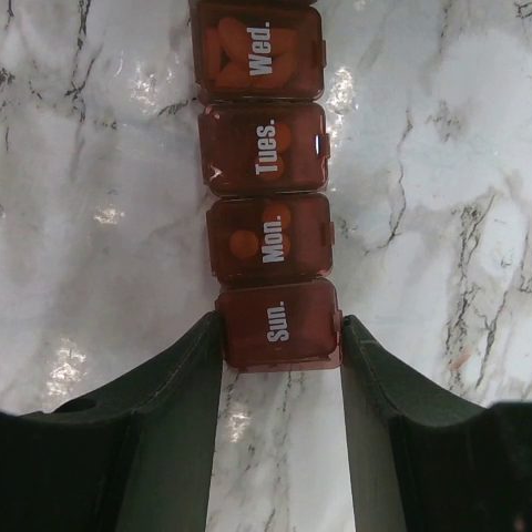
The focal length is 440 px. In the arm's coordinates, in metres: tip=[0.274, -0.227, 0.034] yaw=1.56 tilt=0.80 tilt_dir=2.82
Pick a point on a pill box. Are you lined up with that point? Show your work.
Pill box: at (283, 327)
Spot straight below the gripper: (283, 325)
Offset right in the picture ≈ -0.002 m
Offset up in the picture ≈ 0.002 m
Picture right, in the arm's axes = (cos(yaw), sin(yaw)) = (cos(1.56), sin(1.56)) = (0.011, 1.000)
Picture up, in the arm's axes = (-sin(yaw), cos(yaw)) = (-1.000, 0.011)
Move = offset right × picture right + offset up × picture up = -0.002 × (0.011, 1.000) + 0.002 × (-1.000, 0.011) = (-0.002, -0.002) m
Goal = tip + move = (0.274, -0.227) + (-0.002, -0.002) = (0.272, -0.229) m
Length of the move = √((-0.002)² + (-0.002)²) = 0.003 m
Lined up (within 0.02 m)? 0.003 < 0.02, so yes
